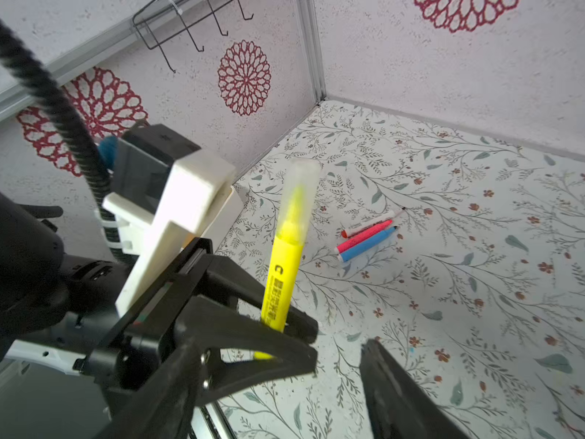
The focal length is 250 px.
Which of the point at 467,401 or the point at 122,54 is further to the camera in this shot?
the point at 122,54

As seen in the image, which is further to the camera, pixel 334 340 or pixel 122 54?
pixel 122 54

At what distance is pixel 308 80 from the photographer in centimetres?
80.0

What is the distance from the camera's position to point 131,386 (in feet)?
0.379

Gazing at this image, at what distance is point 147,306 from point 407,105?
73.6 cm

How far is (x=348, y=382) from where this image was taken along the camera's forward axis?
360 millimetres

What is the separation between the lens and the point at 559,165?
1.516 ft

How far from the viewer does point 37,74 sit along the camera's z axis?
80 millimetres

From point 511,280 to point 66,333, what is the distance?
0.518 metres

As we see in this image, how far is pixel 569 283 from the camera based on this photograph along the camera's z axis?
0.362 metres

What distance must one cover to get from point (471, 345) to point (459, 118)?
481 mm

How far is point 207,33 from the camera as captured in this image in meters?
0.534

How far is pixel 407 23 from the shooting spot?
54.0 cm

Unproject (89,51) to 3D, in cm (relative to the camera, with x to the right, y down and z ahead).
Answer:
(-35.2, -27.3, 40.1)

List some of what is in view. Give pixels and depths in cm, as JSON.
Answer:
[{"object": "yellow pen", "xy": [282, 273], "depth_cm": 12.5}, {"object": "white pen", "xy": [370, 223], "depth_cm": 48.3}]

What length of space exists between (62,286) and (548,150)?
0.732 metres

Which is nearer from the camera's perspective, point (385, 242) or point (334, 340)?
point (334, 340)

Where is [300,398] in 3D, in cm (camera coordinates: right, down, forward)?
(1.1, 24.4, 36.4)
